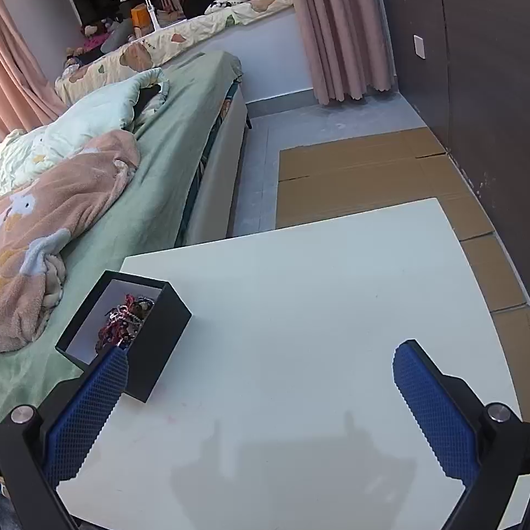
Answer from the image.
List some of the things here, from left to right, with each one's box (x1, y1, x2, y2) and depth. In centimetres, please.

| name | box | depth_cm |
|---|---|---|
| black box | [56, 270, 191, 402] | 31.3 |
| plush toy | [63, 47, 94, 77] | 188.0 |
| plush toy | [83, 19, 110, 51] | 205.8 |
| brown cardboard sheet | [279, 128, 445, 181] | 135.9 |
| brown cardboard sheet | [439, 193, 493, 240] | 88.8 |
| brown cardboard sheet | [460, 234, 526, 312] | 70.0 |

